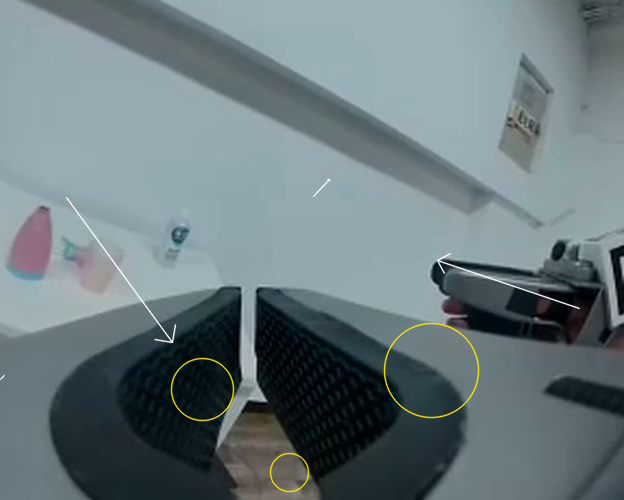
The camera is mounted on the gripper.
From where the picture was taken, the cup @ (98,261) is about 62.6 cm away.
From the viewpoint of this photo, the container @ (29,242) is 51.8 cm away.
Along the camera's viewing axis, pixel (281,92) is 109.8 cm out.
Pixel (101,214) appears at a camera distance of 98.4 cm.
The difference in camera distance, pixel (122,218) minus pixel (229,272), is -26.3 cm.
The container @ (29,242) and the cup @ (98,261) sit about 14.9 cm from each other.
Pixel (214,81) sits 97.5 cm from the camera.
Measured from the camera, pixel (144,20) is 78.7 cm away.
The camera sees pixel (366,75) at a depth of 107.0 cm.
